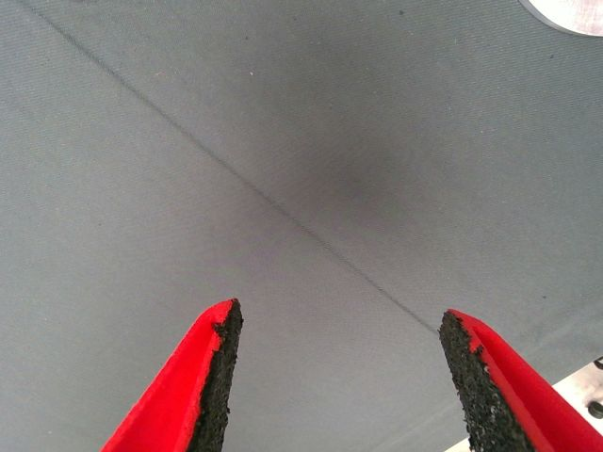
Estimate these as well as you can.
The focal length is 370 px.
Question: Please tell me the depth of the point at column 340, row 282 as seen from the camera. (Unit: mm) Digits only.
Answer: 231

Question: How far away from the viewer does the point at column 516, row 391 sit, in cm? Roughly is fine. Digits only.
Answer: 7

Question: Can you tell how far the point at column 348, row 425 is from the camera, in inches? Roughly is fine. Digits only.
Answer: 12

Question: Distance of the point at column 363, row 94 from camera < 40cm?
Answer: Yes

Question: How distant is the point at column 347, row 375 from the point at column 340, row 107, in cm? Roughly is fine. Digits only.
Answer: 19

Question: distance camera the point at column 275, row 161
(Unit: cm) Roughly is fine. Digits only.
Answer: 19

